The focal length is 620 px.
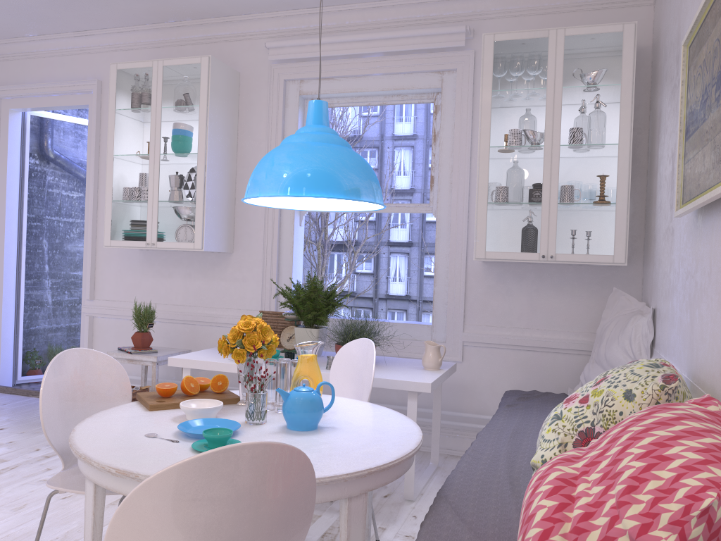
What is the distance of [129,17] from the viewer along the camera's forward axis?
4.59 meters

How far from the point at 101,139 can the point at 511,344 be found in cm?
349

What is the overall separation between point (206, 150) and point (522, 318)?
2.34 m

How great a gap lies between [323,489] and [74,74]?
4.56 meters

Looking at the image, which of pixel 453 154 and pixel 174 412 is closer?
pixel 174 412

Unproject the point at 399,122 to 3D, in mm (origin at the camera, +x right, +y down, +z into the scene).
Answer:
(270, -1018, 4311)

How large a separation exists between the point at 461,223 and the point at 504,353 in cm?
87

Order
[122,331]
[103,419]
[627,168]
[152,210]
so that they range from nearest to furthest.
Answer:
[103,419], [627,168], [152,210], [122,331]

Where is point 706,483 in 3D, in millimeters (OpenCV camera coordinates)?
(631, 389, 1139)

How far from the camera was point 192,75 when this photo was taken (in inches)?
166

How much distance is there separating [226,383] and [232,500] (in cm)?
135

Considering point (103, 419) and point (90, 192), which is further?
point (90, 192)

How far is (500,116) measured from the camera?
356 cm

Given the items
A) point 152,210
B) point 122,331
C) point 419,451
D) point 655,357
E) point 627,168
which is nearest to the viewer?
point 655,357

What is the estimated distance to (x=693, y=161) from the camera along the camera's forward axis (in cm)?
195

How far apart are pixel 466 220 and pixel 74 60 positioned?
11.2ft

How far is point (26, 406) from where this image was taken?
4800 millimetres

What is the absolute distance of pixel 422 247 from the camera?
7517 mm

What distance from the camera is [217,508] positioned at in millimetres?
1137

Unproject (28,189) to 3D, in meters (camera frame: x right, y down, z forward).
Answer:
(-2.93, -0.72, 5.51)

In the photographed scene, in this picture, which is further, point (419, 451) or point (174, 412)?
point (419, 451)

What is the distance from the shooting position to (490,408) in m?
3.96

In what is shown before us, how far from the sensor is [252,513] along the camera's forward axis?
118cm
